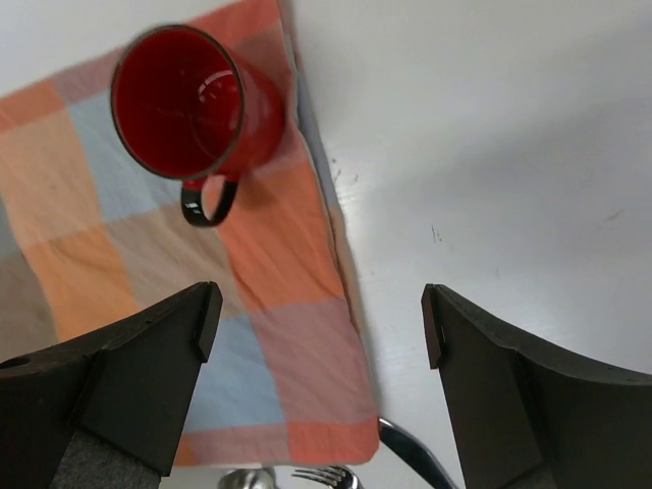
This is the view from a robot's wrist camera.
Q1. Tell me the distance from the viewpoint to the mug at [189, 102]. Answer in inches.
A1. 12.1 inches

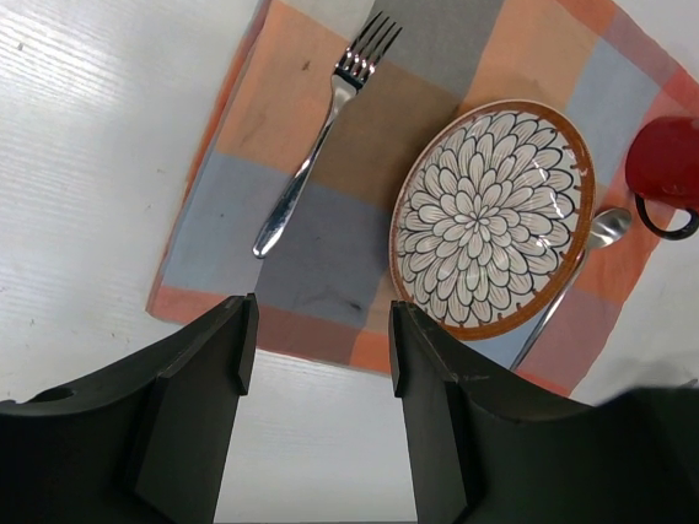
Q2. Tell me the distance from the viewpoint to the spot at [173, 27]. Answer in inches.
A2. 11.5 inches

